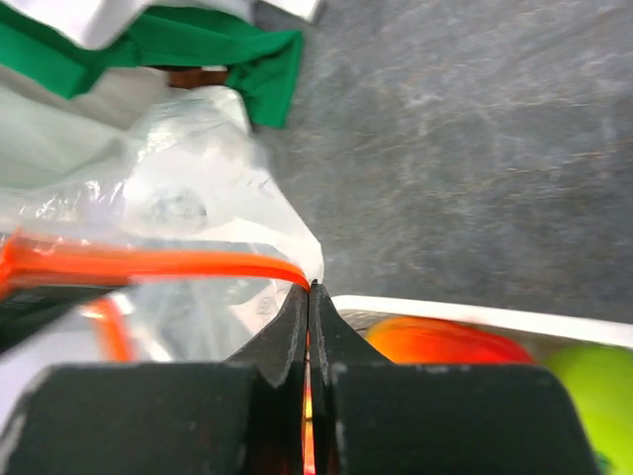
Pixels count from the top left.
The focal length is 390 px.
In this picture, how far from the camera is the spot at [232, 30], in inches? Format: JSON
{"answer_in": 18.6}
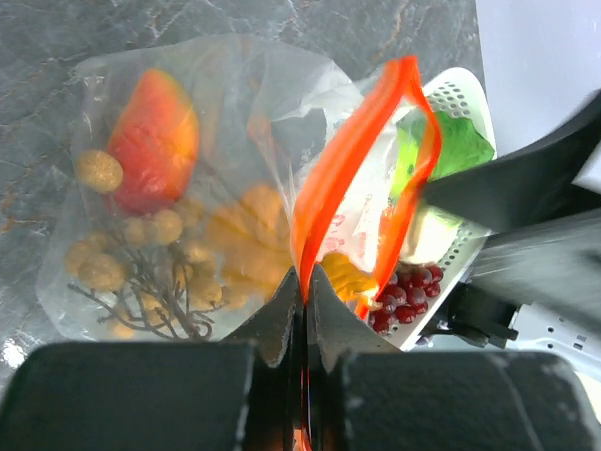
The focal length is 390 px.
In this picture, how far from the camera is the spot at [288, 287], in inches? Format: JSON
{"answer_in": 4.8}
